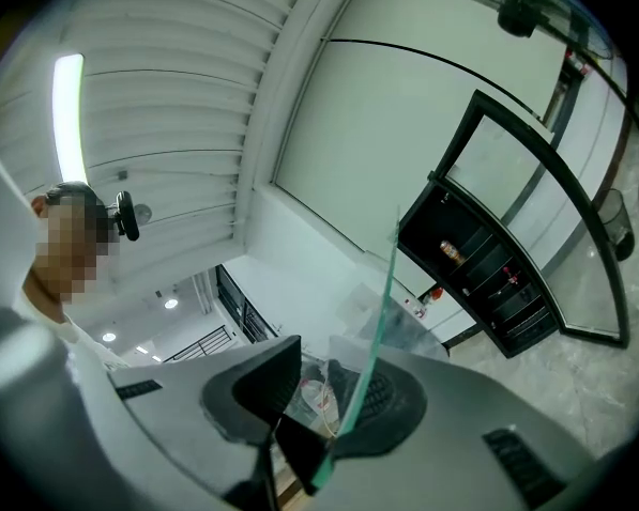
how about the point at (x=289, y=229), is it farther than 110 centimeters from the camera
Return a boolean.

True

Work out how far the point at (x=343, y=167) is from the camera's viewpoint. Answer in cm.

Roughly 132.4 centimeters

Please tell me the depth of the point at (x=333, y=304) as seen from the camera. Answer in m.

Roughly 1.697 meters

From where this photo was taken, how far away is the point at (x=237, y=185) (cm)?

Roughly 185.6 centimeters

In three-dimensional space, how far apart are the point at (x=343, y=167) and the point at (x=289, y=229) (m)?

Roughly 0.834 meters

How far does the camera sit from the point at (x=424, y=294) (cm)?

Roughly 126.1 centimeters

